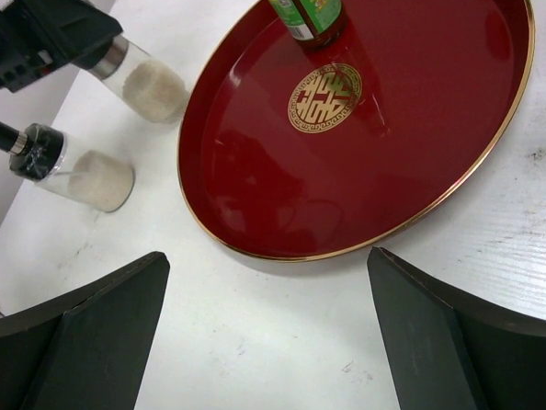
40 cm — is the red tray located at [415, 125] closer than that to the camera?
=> yes
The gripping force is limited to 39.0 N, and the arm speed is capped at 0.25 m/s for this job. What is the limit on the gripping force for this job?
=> The gripping force is limited to 39.0 N.
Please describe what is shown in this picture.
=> A round red tray with a gold rim and a gold emblem rests on a worn white surface, with a green-labelled bottle on it, two clear containers of pale contents to its left, and dark gripper fingers at the lower edges.
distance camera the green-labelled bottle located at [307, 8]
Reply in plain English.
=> That's 30.1 cm.
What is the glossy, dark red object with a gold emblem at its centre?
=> It is a tray.
